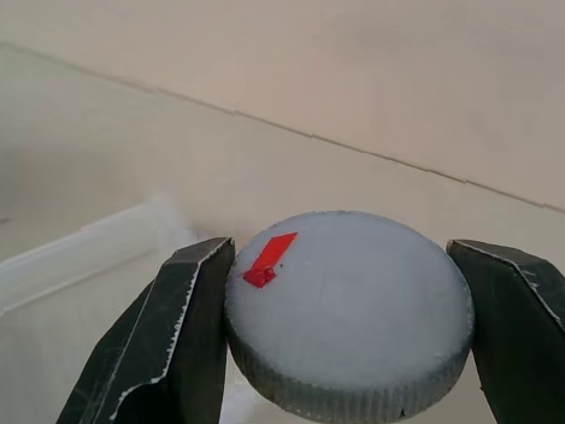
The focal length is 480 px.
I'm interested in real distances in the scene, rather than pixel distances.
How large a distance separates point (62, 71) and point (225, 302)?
290 millimetres

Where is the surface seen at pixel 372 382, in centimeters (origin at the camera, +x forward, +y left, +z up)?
(7.3, -1.4, -2.6)

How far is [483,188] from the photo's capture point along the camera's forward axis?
253 mm

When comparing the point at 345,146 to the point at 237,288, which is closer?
the point at 237,288

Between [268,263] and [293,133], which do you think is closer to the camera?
[268,263]

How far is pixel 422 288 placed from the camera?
0.282 feet

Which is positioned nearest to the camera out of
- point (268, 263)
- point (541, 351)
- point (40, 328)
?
point (541, 351)

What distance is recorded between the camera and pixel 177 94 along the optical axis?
303mm

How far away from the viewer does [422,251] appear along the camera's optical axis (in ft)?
0.304

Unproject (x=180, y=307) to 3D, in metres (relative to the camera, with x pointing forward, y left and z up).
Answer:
(0.069, 0.015, -0.014)

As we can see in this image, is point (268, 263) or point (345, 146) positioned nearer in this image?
point (268, 263)

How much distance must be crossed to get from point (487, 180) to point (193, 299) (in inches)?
8.88

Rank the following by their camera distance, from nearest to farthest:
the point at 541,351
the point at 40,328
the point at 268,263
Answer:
the point at 541,351, the point at 268,263, the point at 40,328

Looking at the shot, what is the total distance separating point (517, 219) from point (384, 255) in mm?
178

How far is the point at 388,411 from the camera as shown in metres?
0.072

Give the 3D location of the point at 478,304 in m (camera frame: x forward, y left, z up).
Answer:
(0.085, -0.036, -0.017)

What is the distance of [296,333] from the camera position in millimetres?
80

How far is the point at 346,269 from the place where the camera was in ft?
0.294

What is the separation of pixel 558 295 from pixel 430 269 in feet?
0.085

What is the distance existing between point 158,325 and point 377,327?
3.6 cm

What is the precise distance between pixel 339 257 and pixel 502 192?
0.634 feet

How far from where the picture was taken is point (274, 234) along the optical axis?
98 millimetres

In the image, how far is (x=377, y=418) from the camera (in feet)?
0.238
